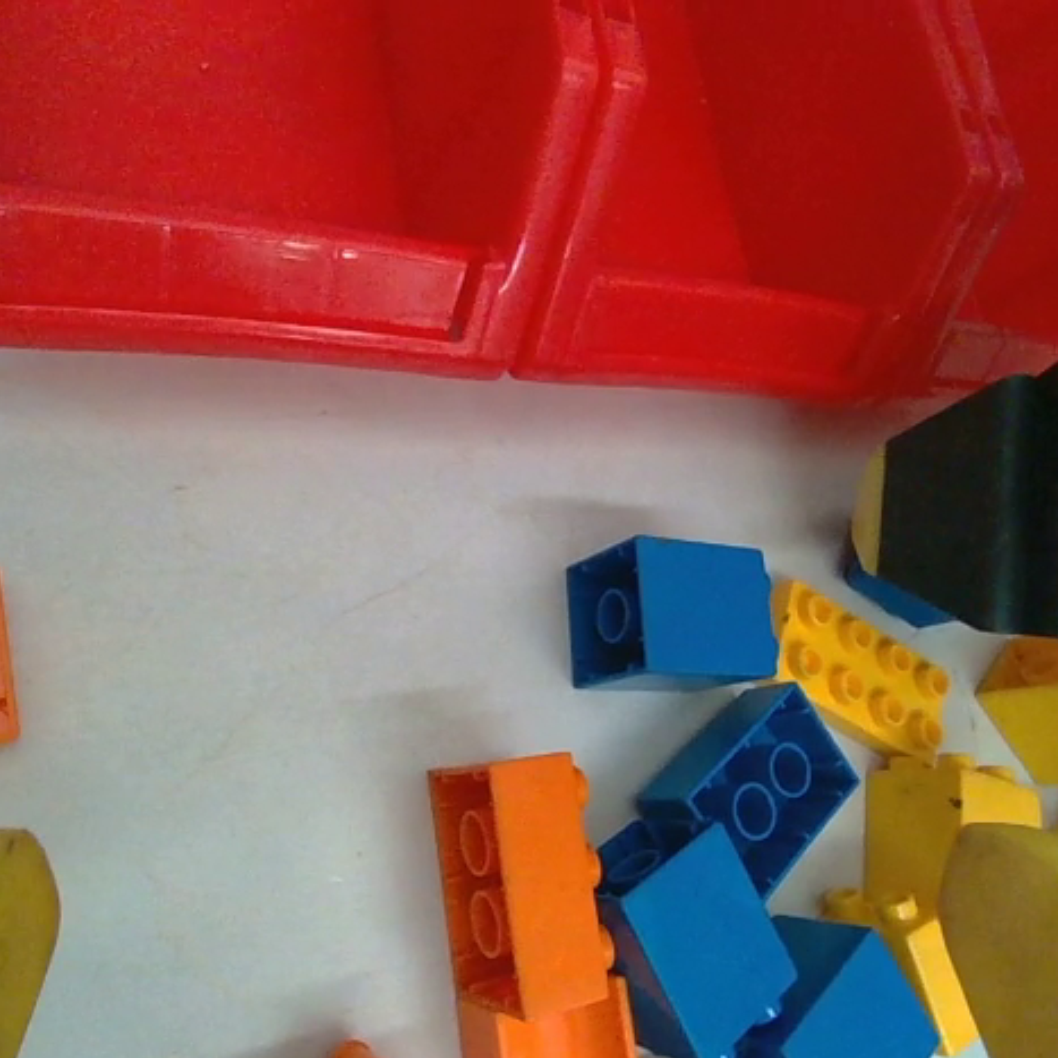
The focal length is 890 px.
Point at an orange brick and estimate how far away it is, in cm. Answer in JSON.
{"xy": [517, 862], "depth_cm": 17.0}
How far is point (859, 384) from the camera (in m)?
0.25
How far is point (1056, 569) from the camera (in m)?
0.20
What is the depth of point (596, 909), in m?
0.18
